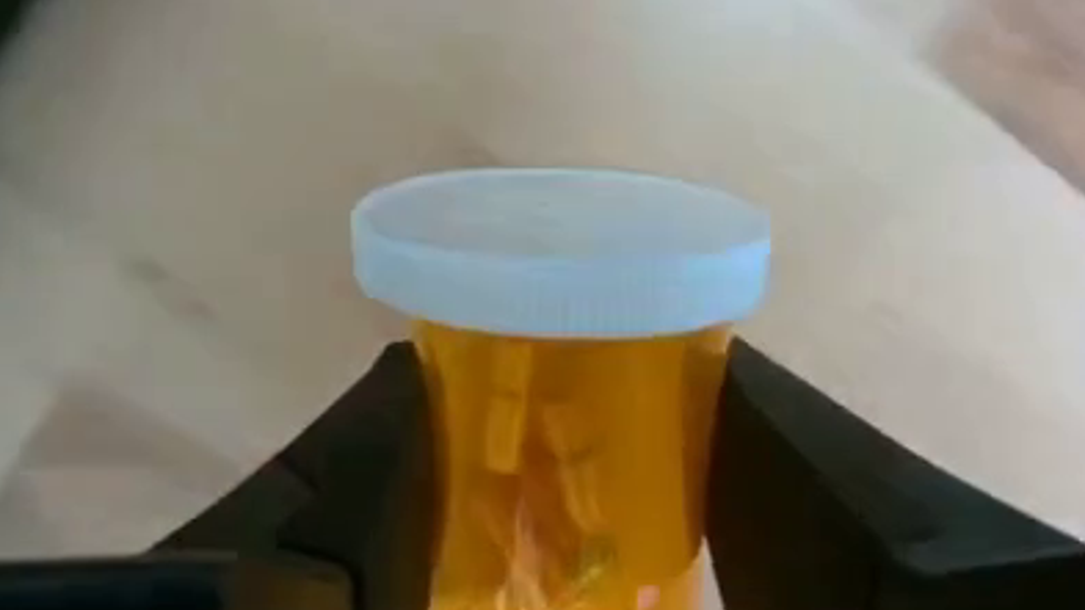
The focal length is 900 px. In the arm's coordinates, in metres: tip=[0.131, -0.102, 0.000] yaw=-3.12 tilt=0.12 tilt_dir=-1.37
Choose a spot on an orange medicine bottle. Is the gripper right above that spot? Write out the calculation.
Orange medicine bottle: pixel (550, 470)
Where the gripper would land: (552, 384)
Gap right in the image ≈ -0.002 m
Gap up in the image ≈ -0.001 m
Image right, in the arm's axes = (cos(yaw), sin(yaw)) = (cos(-3.12), sin(-3.12)) = (-1.000, -0.022)
Image up, in the arm's axes = (-sin(yaw), cos(yaw)) = (0.022, -1.000)
Move = gap right × image right + gap up × image up = -0.002 × (-1.000, -0.022) + (-0.001) × (0.022, -1.000) = (0.002, 0.001) m
New position = tip + move = (0.131, -0.102) + (0.002, 0.001) = (0.133, -0.101) m
Length of the move = √(0.002² + 0.001²) = 0.002 m
Lined up (within 0.02 m)? 0.002 < 0.02, so yes
